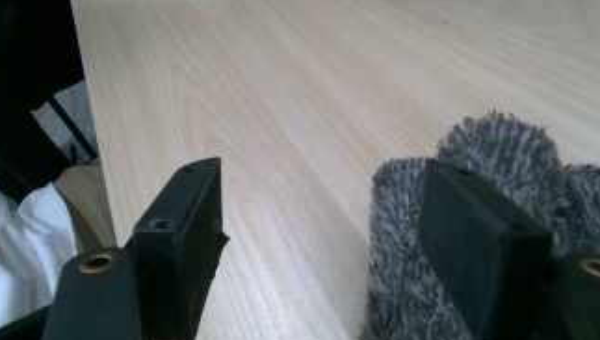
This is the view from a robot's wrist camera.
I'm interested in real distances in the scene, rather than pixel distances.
How far is the spot at (376, 318) from the spot at (398, 164)?
2.1 inches.
What's the straight distance from the spot at (272, 136) over to the spot at (112, 266)?
5.8 inches.
Which of the spot at (552, 54) and the spot at (112, 266) is the camera farther from?
The spot at (552, 54).
Which of the spot at (168, 192) and the spot at (272, 136) is at the greater distance from the camera?
The spot at (272, 136).
depth check: the spot at (298, 164) vs the spot at (398, 164), which is farther
The spot at (298, 164).
Would you say the spot at (376, 318) sits under 3 inches away from the camera? Write 1 for yes and 0 for no.
0
I'd like to know the distance between the spot at (552, 54) and the spot at (168, 192).
6.8 inches.
